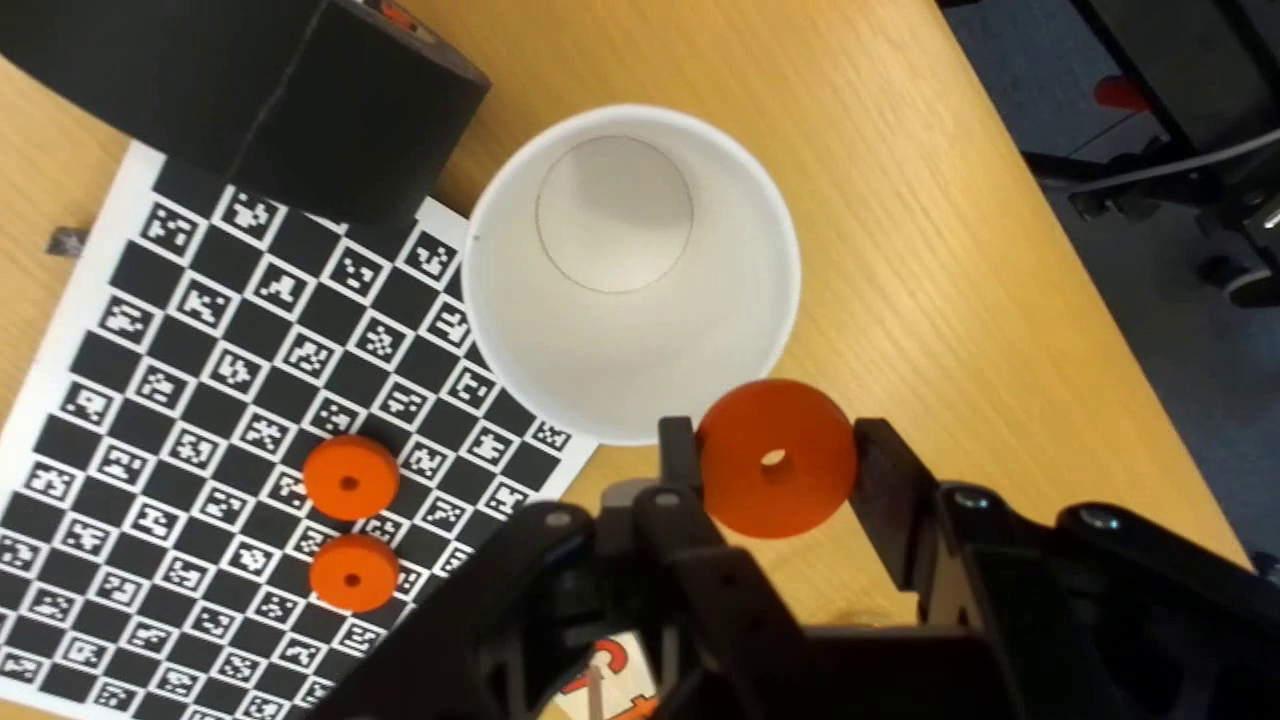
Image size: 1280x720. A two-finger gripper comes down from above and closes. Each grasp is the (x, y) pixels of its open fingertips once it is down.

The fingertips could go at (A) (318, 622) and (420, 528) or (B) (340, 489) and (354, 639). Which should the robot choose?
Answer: A

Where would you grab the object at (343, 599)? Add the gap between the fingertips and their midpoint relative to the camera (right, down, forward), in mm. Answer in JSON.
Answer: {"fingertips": [[288, 551], [423, 582]], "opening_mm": 58, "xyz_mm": [-126, 90, 324]}

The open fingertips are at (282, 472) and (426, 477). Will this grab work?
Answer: Yes

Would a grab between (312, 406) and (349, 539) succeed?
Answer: No

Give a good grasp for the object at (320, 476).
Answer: [[281, 448], [421, 495]]

